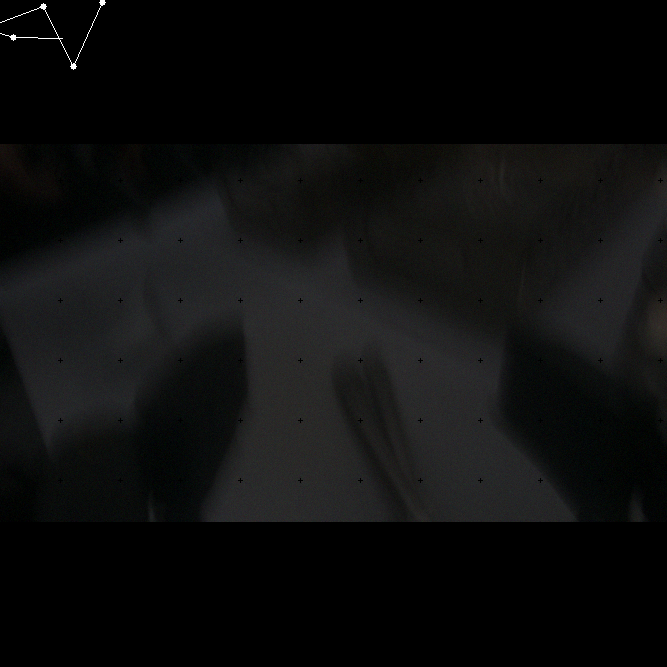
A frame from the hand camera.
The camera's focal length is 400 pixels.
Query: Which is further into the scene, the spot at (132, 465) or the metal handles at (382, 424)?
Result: The metal handles at (382, 424)
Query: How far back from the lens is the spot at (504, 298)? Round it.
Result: Approximately 9 inches
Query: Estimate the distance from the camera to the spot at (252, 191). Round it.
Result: Approximately 15 inches
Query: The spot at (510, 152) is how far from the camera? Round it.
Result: Approximately 17 inches
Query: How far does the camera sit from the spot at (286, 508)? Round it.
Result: Approximately 8 inches
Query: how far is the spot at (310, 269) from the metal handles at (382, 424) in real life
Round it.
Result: Approximately 7 inches
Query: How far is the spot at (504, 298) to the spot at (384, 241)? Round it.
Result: Approximately 4 inches
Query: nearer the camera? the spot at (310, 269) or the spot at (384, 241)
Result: The spot at (384, 241)
